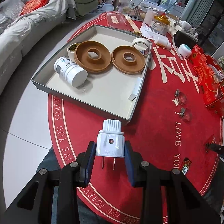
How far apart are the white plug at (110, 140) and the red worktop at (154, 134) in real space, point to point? Roughly 12.2 cm.
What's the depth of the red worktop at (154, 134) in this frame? Roughly 19.1 cm.
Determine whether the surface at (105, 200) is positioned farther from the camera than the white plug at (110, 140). Yes.
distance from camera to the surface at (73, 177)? Roughly 6.0 cm.
